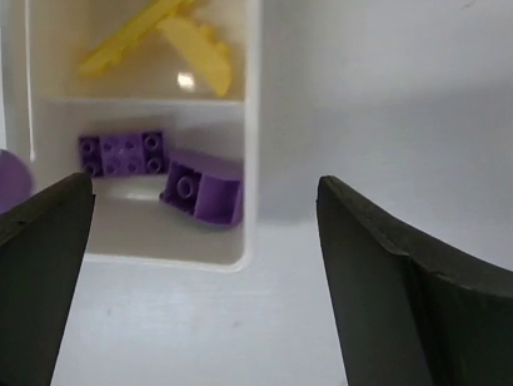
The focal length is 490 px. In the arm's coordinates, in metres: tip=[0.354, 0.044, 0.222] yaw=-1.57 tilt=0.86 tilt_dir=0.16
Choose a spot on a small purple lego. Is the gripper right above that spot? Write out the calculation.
Small purple lego: at (205, 183)
Going straight down, the gripper lands at: (250, 154)
Error right in the image ≈ -0.032 m
Error up in the image ≈ -0.022 m
Image right, in the arm's axes = (cos(yaw), sin(yaw)) = (cos(-1.57), sin(-1.57)) = (0.001, -1.000)
Image up, in the arm's axes = (-sin(yaw), cos(yaw)) = (1.000, 0.001)
Move = error right × image right + error up × image up = -0.032 × (0.001, -1.000) + (-0.022) × (1.000, 0.001) = (-0.022, 0.032) m
New position = tip + move = (0.354, 0.044) + (-0.022, 0.032) = (0.332, 0.076) m
Distance to move = √((-0.022)² + 0.032²) = 0.039 m
Lined up (within 0.02 m)? 0.039 ≥ 0.02, so no
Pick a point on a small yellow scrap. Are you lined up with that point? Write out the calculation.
Small yellow scrap: at (194, 40)
Going straight down, the gripper lands at: (250, 154)
Error right in the image ≈ -0.042 m
Error up in the image ≈ 0.067 m
Image right, in the arm's axes = (cos(yaw), sin(yaw)) = (cos(-1.57), sin(-1.57)) = (0.001, -1.000)
Image up, in the arm's axes = (-sin(yaw), cos(yaw)) = (1.000, 0.001)
Move = error right × image right + error up × image up = -0.042 × (0.001, -1.000) + 0.067 × (1.000, 0.001) = (0.067, 0.042) m
New position = tip + move = (0.354, 0.044) + (0.067, 0.042) = (0.421, 0.086) m
Distance to move = √(0.067² + 0.042²) = 0.079 m
Lined up (within 0.02 m)? 0.079 ≥ 0.02, so no
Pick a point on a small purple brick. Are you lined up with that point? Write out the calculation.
Small purple brick: at (5, 187)
Going straight down, the gripper lands at: (250, 154)
Error right in the image ≈ -0.083 m
Error up in the image ≈ -0.007 m
Image right, in the arm's axes = (cos(yaw), sin(yaw)) = (cos(-1.57), sin(-1.57)) = (0.001, -1.000)
Image up, in the arm's axes = (-sin(yaw), cos(yaw)) = (1.000, 0.001)
Move = error right × image right + error up × image up = -0.083 × (0.001, -1.000) + (-0.007) × (1.000, 0.001) = (-0.007, 0.083) m
New position = tip + move = (0.354, 0.044) + (-0.007, 0.083) = (0.347, 0.127) m
Distance to move = √((-0.007)² + 0.083²) = 0.083 m
Lined up (within 0.02 m)? 0.083 ≥ 0.02, so no
